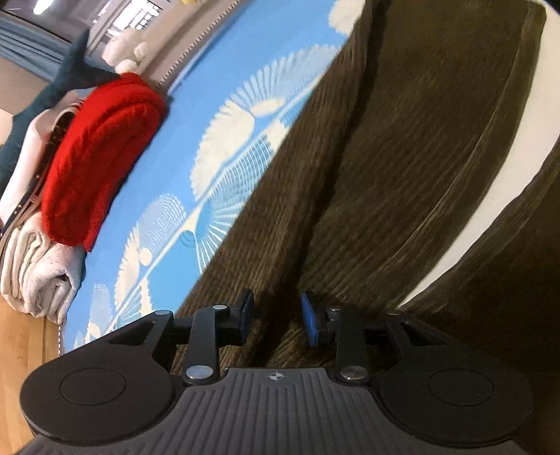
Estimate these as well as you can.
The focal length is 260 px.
Find the distance between the surface at (157, 68) and the camera. I need it in mm. Answer in a sentence.

The z-distance from the camera to the surface at (157, 68) is 870 millimeters.

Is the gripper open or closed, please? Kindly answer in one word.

Open

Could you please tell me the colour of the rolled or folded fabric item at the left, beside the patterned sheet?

It is red.

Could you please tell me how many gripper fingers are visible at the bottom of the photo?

Two gripper fingers

